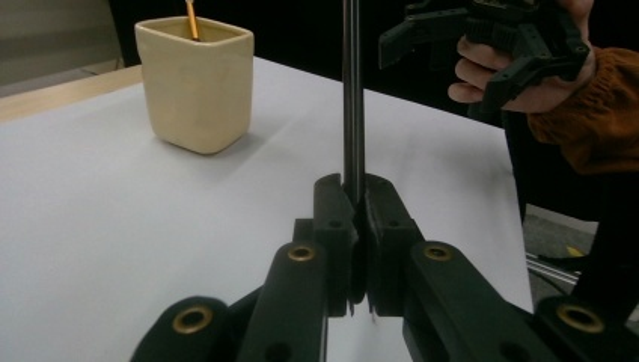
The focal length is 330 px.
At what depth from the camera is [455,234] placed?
290 mm

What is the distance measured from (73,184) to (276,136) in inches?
7.88

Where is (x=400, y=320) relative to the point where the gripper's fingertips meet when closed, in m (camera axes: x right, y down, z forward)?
(0.042, 0.084, 0.099)

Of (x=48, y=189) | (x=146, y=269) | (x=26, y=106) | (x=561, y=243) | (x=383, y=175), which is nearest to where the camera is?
(x=146, y=269)

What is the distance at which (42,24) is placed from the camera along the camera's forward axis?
1.24 meters

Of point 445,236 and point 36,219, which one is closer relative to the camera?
point 36,219

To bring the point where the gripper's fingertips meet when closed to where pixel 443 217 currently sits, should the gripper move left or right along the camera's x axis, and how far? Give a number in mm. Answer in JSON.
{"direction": "right", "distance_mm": 107}

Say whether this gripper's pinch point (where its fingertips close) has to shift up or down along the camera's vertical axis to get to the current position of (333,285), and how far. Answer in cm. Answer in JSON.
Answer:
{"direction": "down", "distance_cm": 1.7}

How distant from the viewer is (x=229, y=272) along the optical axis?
0.725 ft

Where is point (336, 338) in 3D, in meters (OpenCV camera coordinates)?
(0.011, 0.094, 0.195)

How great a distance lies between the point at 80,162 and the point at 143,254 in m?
0.13

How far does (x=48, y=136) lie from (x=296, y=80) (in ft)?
1.15

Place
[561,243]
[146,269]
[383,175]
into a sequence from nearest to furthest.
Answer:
[146,269], [383,175], [561,243]

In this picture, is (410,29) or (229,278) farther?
(410,29)

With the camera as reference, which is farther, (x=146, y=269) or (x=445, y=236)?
(x=445, y=236)

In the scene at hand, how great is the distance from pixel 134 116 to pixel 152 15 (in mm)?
1012

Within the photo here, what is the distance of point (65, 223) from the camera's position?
0.23 metres

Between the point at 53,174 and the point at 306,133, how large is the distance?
0.823 feet

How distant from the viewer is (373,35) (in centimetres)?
80.8

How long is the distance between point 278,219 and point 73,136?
22.5cm

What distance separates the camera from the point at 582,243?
1.30m

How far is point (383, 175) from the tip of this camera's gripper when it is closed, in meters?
0.25

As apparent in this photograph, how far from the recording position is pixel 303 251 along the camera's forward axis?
0.231 feet

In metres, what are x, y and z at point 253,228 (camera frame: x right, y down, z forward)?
(-0.051, 0.038, 0.258)

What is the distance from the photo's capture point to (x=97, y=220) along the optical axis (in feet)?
0.78

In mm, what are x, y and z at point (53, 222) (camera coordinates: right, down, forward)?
(-189, 30, 230)

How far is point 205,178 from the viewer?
0.30 m
